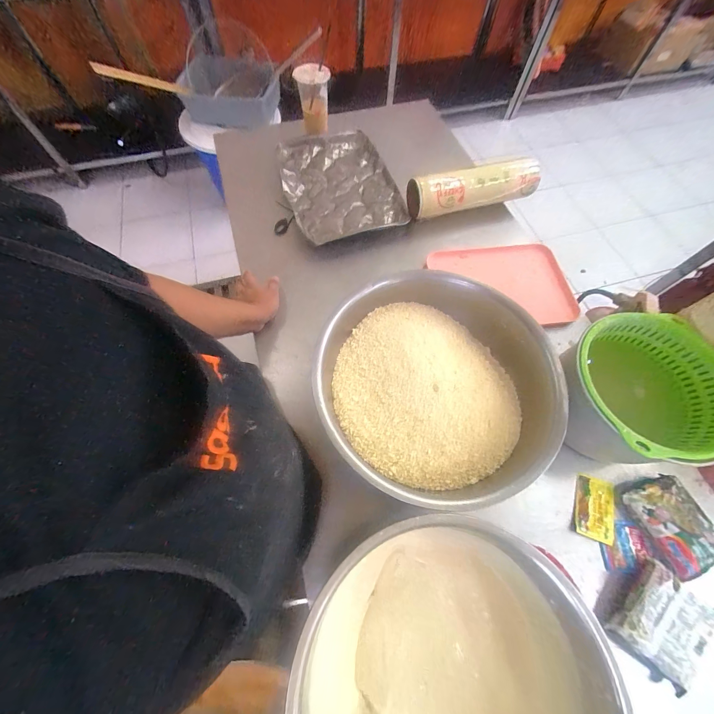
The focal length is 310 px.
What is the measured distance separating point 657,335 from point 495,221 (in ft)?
1.499

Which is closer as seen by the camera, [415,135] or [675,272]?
[415,135]

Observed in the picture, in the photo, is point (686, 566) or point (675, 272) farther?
point (675, 272)

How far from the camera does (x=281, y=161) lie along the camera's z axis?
841 mm

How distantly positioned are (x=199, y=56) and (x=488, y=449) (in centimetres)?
237.5

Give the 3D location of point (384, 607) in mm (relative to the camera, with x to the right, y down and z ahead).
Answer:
(41, 365, 450)

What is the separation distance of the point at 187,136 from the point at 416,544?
211.5 cm

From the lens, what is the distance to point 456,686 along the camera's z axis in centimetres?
40.5

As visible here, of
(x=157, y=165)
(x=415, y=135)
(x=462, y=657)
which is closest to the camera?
(x=462, y=657)

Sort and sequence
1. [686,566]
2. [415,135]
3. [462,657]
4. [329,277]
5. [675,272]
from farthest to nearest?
1. [675,272]
2. [415,135]
3. [329,277]
4. [686,566]
5. [462,657]

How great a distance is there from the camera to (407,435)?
487 millimetres

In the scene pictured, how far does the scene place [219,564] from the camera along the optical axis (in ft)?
0.688

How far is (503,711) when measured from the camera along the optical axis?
0.398m

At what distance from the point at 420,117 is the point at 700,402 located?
108.3 centimetres

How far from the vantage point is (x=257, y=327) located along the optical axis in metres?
0.624

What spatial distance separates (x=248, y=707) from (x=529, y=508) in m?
0.893

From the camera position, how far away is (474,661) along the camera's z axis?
419 millimetres

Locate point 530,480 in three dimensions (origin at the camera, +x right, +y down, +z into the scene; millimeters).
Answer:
(230, 164, 410)

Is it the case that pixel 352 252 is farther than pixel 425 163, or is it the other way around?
pixel 425 163

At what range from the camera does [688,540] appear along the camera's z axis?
472 millimetres

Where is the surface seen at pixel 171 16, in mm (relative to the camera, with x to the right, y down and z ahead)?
(-1021, -1877, 1701)

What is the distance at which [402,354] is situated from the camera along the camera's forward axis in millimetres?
527

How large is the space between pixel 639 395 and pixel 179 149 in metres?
2.729
